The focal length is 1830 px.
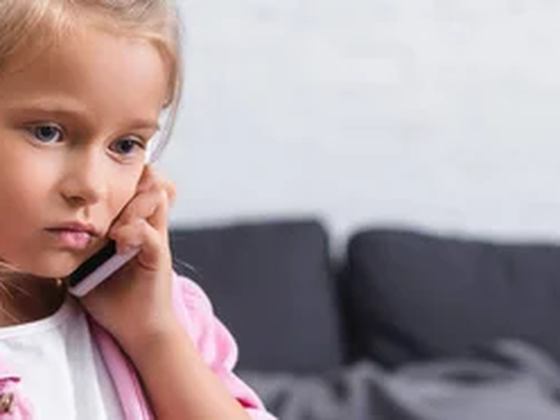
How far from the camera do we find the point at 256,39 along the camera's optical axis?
292 centimetres

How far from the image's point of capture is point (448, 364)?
2.72 metres

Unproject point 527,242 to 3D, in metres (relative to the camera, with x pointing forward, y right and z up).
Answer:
(2.95, 0.40, -0.05)

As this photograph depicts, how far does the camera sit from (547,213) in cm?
308

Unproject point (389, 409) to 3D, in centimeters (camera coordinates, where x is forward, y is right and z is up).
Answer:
(250, 15, -27)

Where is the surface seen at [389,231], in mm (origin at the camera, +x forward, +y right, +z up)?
(2852, 170, -33)

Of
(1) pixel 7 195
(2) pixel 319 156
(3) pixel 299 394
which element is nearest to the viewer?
(1) pixel 7 195

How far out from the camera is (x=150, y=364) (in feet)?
3.13

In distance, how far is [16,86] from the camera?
0.87 meters

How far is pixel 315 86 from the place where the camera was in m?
2.96

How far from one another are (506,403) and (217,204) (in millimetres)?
716

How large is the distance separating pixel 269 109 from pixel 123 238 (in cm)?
206

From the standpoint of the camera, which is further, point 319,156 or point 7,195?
point 319,156

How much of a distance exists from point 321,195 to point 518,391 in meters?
0.63

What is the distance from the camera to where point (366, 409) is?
2522 mm

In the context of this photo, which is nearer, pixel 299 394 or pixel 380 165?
pixel 299 394

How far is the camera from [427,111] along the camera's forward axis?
9.86 feet

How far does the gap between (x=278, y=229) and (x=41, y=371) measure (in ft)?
6.21

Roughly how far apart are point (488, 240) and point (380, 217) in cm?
21

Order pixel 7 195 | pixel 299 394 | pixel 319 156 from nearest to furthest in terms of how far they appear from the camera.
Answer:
pixel 7 195, pixel 299 394, pixel 319 156

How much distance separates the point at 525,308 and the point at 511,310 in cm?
2

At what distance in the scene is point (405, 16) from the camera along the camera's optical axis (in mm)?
2954
